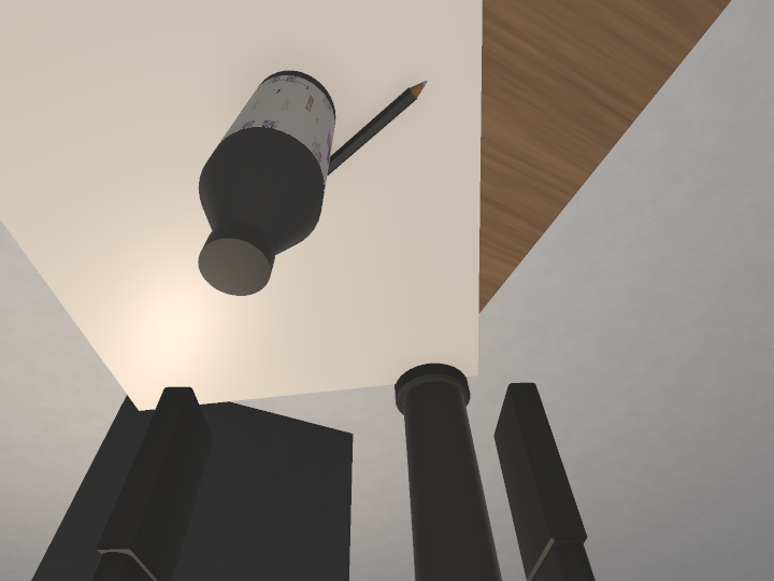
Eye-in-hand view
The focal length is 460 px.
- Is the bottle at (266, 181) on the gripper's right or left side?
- left
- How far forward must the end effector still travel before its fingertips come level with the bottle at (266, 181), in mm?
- 132 mm
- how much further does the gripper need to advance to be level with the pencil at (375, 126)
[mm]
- 286 mm
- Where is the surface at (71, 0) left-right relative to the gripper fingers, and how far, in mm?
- left by 195 mm
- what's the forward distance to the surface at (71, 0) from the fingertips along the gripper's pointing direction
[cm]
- 29.6 cm
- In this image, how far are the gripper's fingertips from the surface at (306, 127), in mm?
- 200 mm
